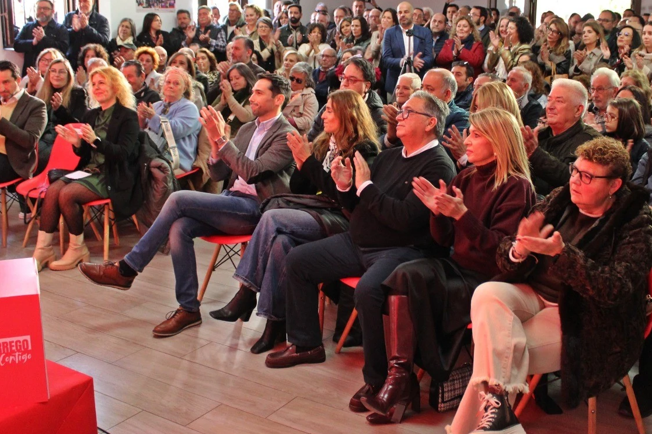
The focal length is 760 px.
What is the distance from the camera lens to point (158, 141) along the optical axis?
15.5ft

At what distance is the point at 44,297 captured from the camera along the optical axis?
3.96m

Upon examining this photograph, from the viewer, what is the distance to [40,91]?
5404mm

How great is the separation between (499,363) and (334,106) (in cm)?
151

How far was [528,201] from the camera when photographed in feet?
8.91

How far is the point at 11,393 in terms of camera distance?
235 centimetres

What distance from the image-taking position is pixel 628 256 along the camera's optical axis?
2.33m

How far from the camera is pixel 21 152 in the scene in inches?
195

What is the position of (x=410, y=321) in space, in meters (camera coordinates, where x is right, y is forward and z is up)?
(0.30, 2.69, -0.37)

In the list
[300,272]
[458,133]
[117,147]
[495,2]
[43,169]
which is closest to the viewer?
[300,272]

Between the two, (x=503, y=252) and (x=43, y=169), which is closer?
(x=503, y=252)

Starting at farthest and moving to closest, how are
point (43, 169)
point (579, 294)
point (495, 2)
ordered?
point (495, 2) → point (43, 169) → point (579, 294)

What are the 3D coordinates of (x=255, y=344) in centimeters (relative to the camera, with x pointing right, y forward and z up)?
(-31, 337, -56)

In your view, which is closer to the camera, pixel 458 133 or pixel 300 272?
pixel 300 272

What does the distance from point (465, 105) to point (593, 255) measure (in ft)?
10.1

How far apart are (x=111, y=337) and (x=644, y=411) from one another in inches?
89.4

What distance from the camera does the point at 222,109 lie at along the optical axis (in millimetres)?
5768

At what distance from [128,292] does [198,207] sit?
808 millimetres

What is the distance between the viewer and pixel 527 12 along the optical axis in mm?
13887

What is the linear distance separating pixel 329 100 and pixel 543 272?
1.33m

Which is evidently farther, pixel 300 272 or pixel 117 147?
pixel 117 147

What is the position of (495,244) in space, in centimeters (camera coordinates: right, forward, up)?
(60, 265, -10)

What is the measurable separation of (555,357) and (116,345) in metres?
1.93
